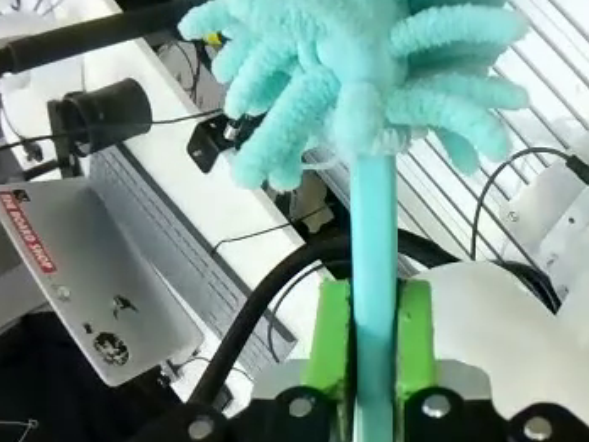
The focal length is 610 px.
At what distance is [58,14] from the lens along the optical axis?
0.833m

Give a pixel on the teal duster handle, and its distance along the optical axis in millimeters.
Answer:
(373,214), 123 millimeters

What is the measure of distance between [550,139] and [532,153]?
0.025 meters

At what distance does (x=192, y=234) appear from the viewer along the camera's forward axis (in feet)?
2.684

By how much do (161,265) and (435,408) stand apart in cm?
83.7

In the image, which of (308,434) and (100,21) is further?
(100,21)

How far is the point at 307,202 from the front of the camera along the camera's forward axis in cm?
73.8

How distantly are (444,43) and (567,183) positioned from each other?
0.492 meters

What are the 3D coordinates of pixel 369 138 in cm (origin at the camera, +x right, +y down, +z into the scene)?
(1.3, -1.5, 10.7)

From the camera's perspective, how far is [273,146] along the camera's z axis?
114 millimetres

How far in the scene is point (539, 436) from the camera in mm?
90

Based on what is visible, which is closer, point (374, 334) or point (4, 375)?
point (374, 334)

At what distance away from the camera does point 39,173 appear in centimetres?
109.7

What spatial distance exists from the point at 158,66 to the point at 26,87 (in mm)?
395

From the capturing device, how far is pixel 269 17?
0.353 ft

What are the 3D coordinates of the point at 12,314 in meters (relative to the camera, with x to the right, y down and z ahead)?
(-1.236, 0.419, 2.473)

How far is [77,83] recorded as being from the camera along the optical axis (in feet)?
2.895

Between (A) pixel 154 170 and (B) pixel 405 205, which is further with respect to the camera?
(A) pixel 154 170
